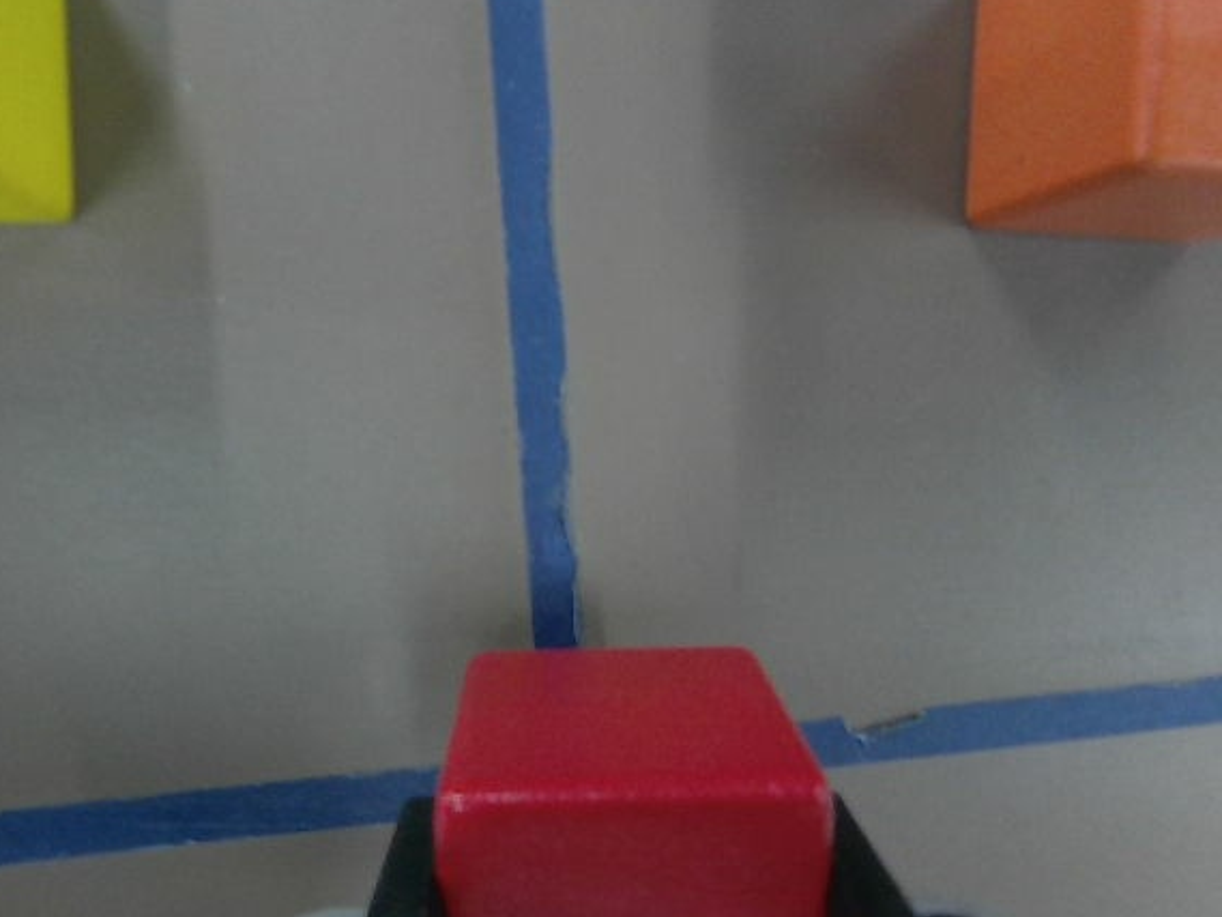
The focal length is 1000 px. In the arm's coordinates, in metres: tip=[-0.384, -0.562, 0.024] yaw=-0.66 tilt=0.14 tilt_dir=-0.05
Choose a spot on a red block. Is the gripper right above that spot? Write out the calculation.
Red block: at (632, 819)
Spot straight below the gripper: (617, 848)
Gap right in the picture ≈ -0.004 m
Gap up in the picture ≈ 0.017 m
Picture right, in the arm's axes = (cos(yaw), sin(yaw)) = (cos(-0.66), sin(-0.66)) = (0.790, -0.613)
Picture up, in the arm's axes = (-sin(yaw), cos(yaw)) = (0.613, 0.790)
Move = gap right × picture right + gap up × picture up = -0.004 × (0.790, -0.613) + 0.017 × (0.613, 0.790) = (0.007, 0.016) m
New position = tip + move = (-0.384, -0.562) + (0.007, 0.016) = (-0.377, -0.546) m
Length of the move = √(0.007² + 0.016²) = 0.017 m
Lined up (within 0.02 m)? 0.017 < 0.02, so yes
